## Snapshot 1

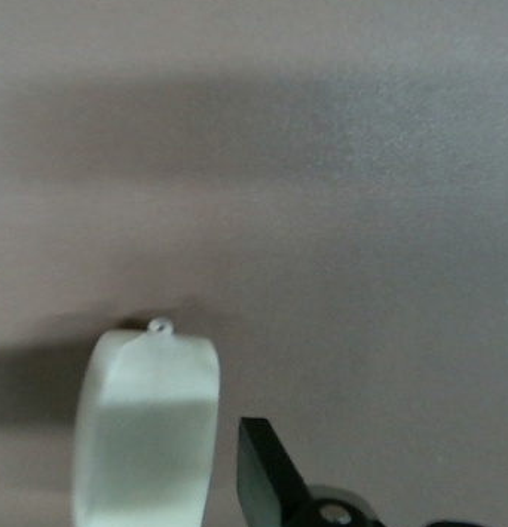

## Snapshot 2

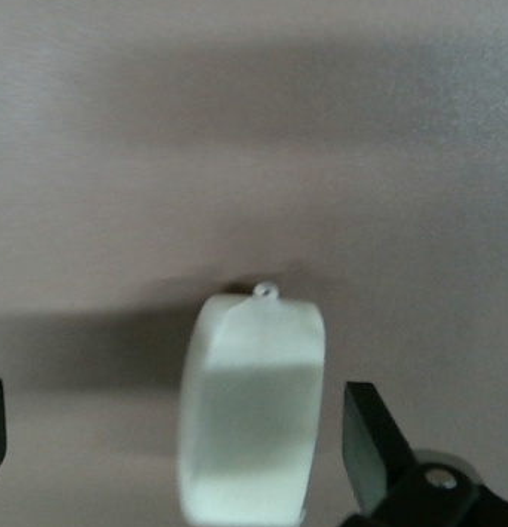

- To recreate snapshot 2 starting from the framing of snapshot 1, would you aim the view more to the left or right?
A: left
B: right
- A: left
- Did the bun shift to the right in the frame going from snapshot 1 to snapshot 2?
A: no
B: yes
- B: yes
